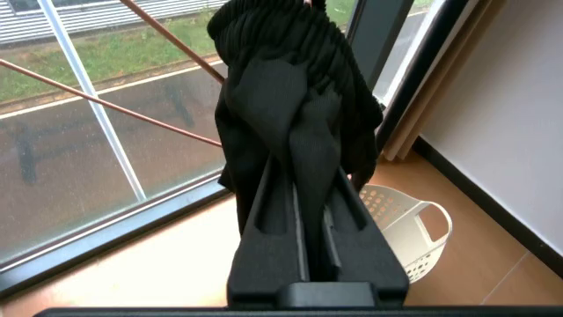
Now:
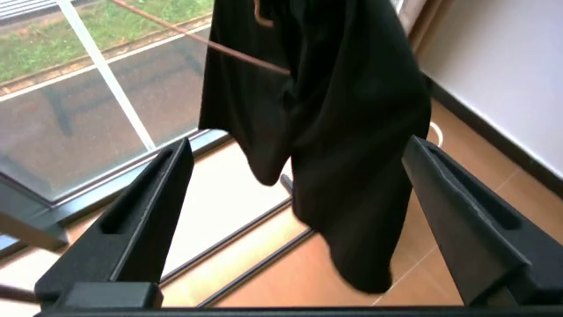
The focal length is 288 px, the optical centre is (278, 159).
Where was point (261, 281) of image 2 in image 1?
out of view
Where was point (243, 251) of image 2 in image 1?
out of view
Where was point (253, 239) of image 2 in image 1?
out of view
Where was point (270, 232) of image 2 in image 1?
hidden
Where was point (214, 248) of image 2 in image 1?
out of view
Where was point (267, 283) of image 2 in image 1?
out of view
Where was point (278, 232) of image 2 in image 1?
hidden
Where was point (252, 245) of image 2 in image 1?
out of view
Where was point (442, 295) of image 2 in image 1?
out of view
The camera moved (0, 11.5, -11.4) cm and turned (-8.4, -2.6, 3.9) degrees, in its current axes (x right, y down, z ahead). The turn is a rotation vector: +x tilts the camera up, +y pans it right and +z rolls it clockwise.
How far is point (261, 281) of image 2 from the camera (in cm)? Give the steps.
Same point in image 1: out of view, so can't triangulate
Depth ≈ 115.1 cm
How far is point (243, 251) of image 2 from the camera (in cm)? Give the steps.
Same point in image 1: out of view, so can't triangulate
Depth ≈ 119.0 cm
